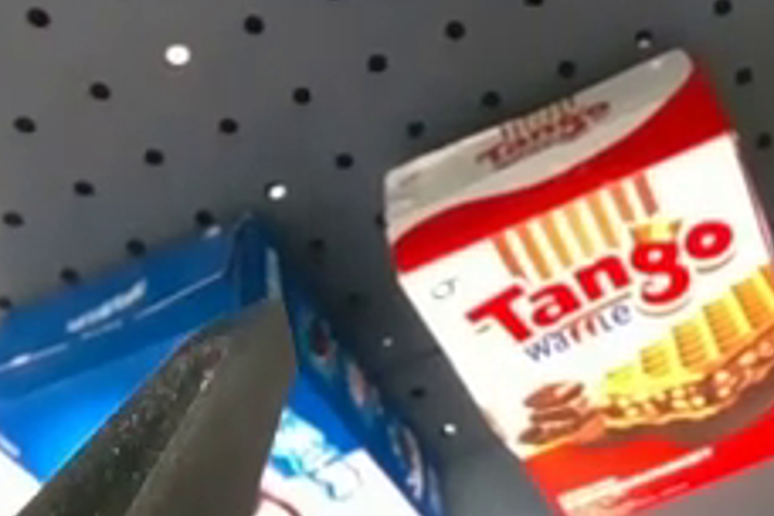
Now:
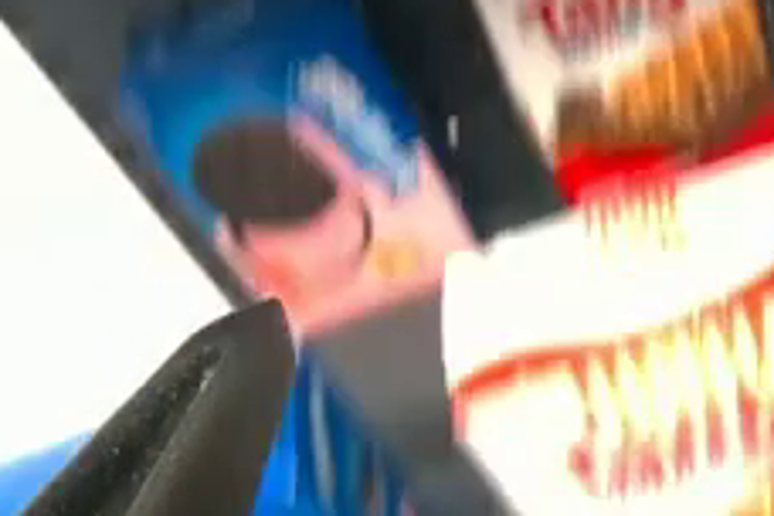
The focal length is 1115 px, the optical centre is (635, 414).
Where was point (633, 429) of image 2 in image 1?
out of view
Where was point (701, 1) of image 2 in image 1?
[706, 284]
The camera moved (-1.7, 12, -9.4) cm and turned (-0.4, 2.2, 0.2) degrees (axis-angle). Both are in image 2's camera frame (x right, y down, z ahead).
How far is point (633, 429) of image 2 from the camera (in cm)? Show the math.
Match in image 1: out of view, so can't triangulate
Depth ≈ 26.2 cm
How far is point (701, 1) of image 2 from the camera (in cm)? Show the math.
Match in image 1: (706, 284)
Lens distortion: small
With the camera's turn undone = (706, 284) rotated by (0.4, -2.2, -0.2) degrees = (663, 276)
Shift in y = 276 - 1 = 275 px
Pixels from centre = 276 - 414 = -138 px
Depth = (focal length * move down - pixels from centre * move ahead) / shift = (1115 * 12 - (-138) * (-9.4)) / 275 = (13380 - 1297.2) / 275 = 12082.8 / 275 = 43.9 cm
